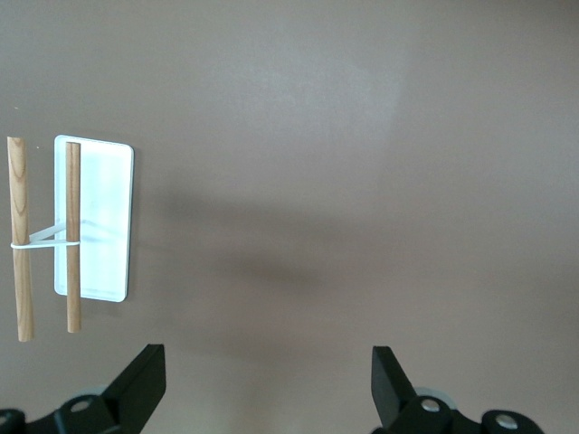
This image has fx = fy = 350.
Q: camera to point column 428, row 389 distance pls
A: 58.7 centimeters
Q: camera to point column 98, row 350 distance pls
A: 56.5 centimeters
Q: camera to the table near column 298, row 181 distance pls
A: 51.0 centimeters
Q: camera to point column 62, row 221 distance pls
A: 51.1 centimeters
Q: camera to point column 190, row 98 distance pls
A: 48.3 centimeters
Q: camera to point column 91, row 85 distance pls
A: 47.8 centimeters
